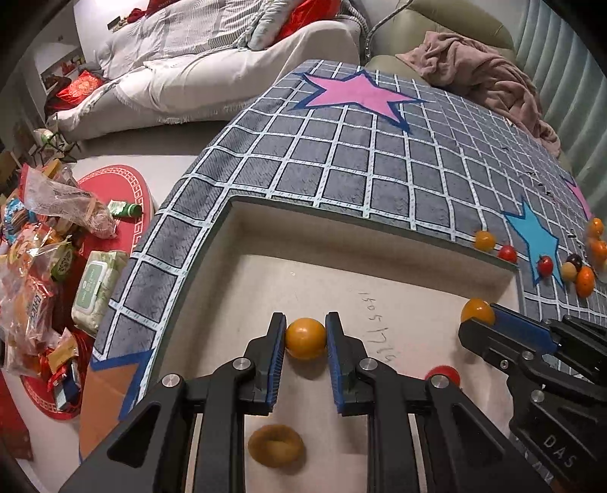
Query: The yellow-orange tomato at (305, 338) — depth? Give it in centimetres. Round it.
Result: Its depth is about 11 centimetres.
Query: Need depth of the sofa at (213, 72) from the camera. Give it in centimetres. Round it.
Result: It's about 68 centimetres away.
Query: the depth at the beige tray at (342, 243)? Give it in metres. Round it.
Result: 0.14 metres or so.
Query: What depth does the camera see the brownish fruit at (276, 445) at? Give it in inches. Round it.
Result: Looks like 3 inches.
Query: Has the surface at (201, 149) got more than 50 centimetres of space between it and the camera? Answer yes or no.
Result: Yes
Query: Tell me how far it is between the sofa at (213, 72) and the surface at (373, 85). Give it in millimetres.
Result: Around 776 millimetres.
